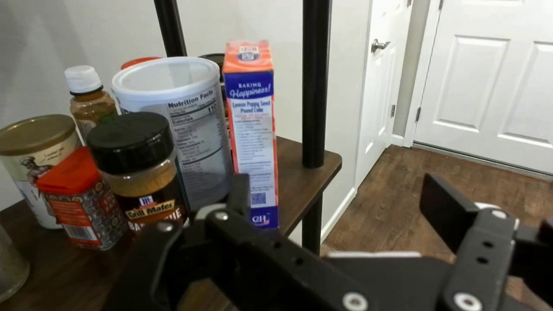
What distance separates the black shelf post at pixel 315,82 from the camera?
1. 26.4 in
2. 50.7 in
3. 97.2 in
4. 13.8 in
4

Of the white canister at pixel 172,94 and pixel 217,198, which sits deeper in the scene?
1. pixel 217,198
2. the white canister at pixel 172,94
1

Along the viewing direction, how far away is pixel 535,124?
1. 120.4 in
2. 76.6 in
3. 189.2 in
2

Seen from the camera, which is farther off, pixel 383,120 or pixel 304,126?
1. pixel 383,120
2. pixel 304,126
1

